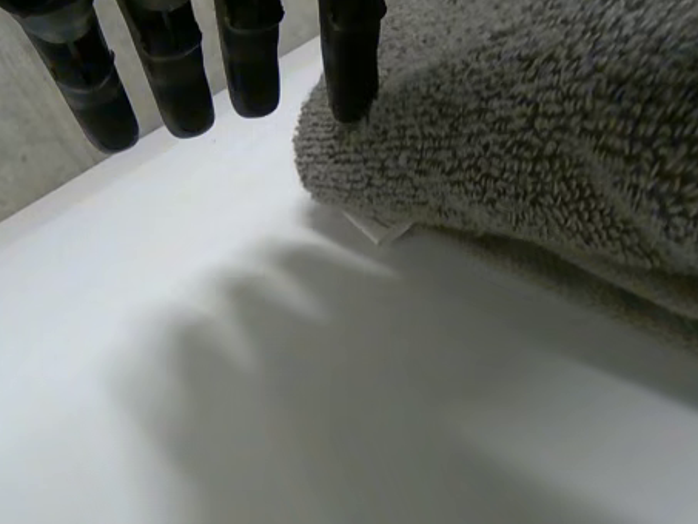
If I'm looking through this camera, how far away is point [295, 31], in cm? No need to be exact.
Maybe 73 cm.
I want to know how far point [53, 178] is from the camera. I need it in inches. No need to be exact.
It's about 24 in away.
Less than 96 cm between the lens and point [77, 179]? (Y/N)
Y
